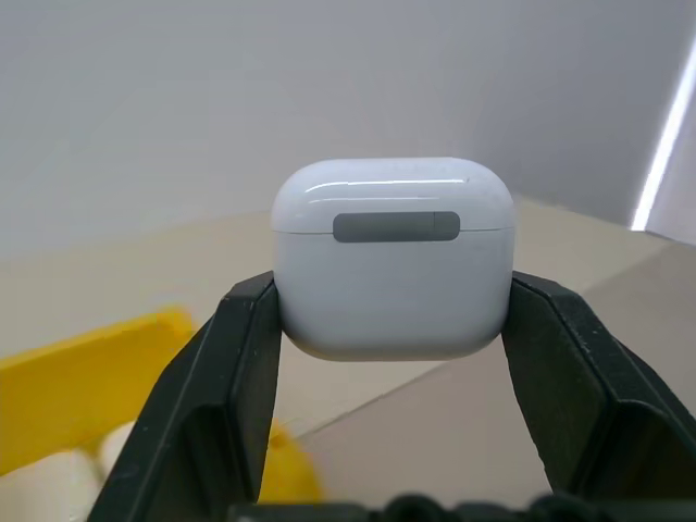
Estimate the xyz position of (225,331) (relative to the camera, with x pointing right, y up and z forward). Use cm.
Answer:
(-2.1, -1.2, 7.2)

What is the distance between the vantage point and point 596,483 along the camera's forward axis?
64 mm

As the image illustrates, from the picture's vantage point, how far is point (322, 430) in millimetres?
264

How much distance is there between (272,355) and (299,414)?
0.204m

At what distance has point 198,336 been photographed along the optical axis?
2.86 inches

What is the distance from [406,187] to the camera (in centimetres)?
8.2

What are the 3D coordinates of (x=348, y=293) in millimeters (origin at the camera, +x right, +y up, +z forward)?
(0, -6, 86)

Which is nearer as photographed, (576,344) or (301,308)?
(576,344)

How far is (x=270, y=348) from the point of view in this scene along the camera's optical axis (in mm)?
85

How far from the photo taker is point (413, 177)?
0.272ft

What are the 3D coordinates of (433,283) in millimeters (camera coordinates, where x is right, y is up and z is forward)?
(16, -4, 85)

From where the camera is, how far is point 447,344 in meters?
0.087

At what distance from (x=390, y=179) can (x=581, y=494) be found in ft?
0.201

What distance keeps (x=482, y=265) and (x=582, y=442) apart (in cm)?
3.4

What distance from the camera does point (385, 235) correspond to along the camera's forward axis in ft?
0.272

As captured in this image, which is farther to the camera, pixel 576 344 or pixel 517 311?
pixel 517 311

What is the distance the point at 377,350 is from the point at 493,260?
2.9 cm

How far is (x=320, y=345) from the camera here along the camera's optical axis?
8.9 cm

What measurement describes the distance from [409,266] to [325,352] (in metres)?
0.025

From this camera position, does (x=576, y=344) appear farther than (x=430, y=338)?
No
